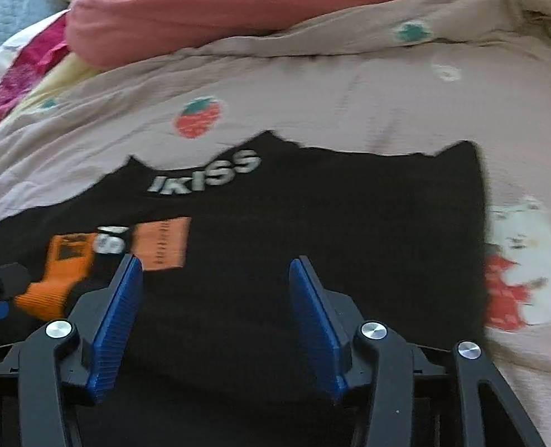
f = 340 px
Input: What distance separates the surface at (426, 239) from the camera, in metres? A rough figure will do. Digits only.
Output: 0.19
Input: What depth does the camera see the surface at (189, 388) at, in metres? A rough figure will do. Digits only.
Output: 0.17
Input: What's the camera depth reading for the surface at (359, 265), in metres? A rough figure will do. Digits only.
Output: 0.19
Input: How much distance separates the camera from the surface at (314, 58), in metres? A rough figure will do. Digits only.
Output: 0.37
